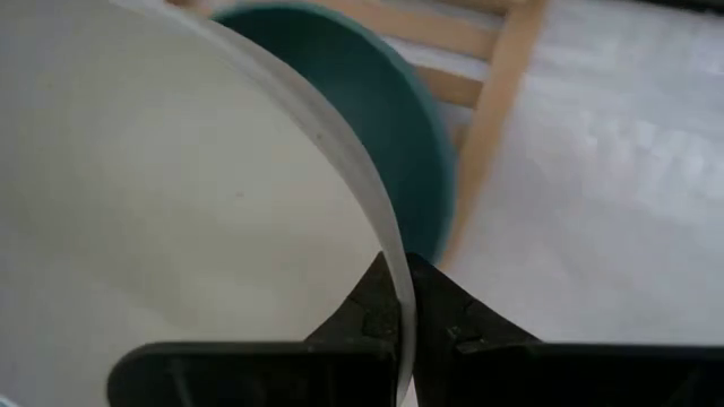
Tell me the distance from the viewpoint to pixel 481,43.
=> about 20.2 centimetres
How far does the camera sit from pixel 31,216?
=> about 12.8 centimetres
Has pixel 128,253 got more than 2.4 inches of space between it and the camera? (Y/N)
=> Y
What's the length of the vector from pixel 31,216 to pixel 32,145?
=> about 2.7 centimetres
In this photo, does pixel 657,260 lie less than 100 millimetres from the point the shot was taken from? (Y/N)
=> N
